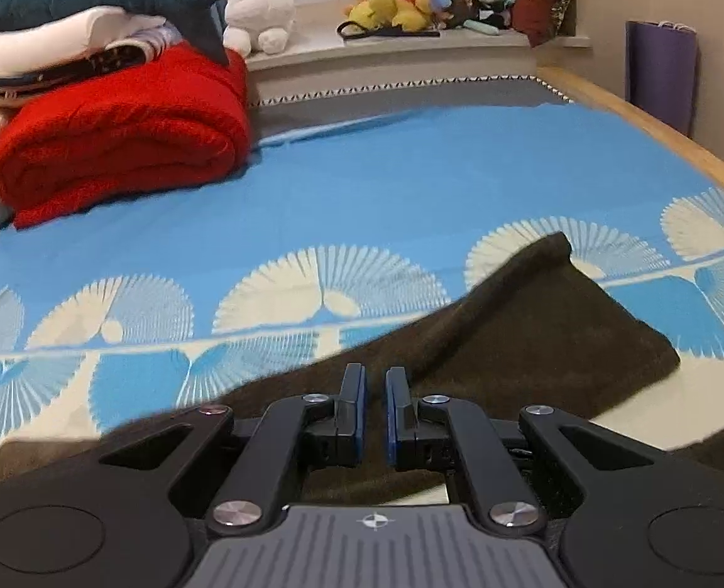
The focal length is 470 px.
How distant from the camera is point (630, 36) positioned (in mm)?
939

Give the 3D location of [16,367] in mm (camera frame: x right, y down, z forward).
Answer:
(-454, 103, 488)

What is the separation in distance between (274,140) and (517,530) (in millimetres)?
1019

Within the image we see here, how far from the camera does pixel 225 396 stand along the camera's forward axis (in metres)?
0.393

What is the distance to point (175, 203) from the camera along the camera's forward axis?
813 mm

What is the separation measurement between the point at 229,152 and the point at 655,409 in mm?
799

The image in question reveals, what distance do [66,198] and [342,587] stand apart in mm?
1014

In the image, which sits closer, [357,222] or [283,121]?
[357,222]

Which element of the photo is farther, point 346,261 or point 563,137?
point 563,137

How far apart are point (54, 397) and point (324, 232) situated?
1.385 feet

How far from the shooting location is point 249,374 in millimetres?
454

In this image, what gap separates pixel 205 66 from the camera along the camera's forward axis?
863 mm

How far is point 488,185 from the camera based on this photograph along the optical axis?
70.4 cm

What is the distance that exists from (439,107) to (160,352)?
846 mm

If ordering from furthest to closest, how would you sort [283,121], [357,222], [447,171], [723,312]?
[283,121] → [447,171] → [357,222] → [723,312]

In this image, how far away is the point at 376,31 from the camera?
1.245 metres

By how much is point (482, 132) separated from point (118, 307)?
0.739 metres

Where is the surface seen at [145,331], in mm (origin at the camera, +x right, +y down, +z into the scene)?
(-263, 48, 527)

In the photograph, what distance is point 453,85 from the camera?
119.4 centimetres

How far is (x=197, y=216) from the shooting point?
2.475ft

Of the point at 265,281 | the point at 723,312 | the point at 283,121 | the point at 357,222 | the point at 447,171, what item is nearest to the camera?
the point at 723,312

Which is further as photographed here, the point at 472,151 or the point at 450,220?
the point at 472,151

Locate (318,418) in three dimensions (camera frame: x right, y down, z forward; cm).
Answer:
(-1.0, 2.7, 10.0)
